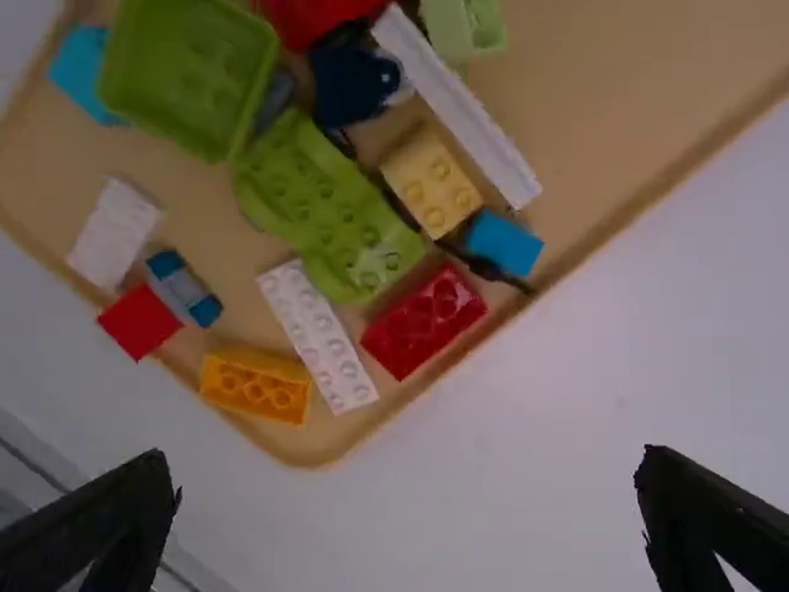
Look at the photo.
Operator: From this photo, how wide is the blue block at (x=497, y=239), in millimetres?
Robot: Roughly 20mm
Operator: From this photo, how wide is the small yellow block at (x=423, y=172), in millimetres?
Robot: Roughly 32mm
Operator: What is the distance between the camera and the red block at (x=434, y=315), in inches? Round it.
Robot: Roughly 10in
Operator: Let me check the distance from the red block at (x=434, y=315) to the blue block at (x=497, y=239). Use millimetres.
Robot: Roughly 53mm
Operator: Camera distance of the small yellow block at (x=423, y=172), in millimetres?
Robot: Roughly 232mm
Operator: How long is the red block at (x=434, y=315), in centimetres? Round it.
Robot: Roughly 6cm
